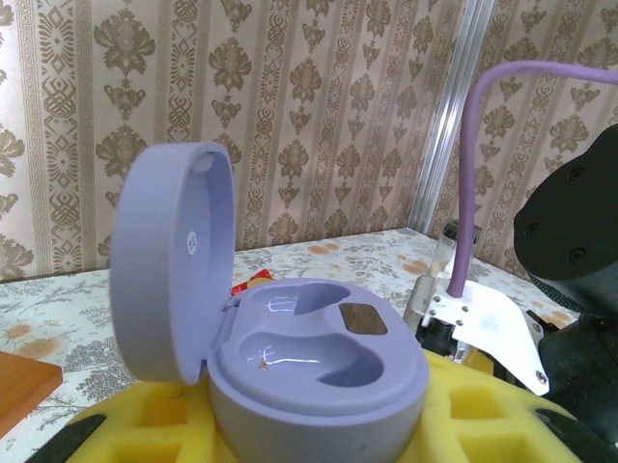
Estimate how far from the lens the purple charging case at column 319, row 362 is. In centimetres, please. Roughly 7.1cm from the viewpoint.
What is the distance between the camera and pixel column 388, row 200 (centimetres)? 90.2cm from the camera.
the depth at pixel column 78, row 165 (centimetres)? 46.7cm or so.
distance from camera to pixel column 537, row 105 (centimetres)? Pixel column 537, row 105 sits about 76.4cm away.
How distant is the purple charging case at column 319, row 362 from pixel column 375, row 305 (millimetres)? Roughly 22mm in a straight line.
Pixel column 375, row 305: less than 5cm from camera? Nope
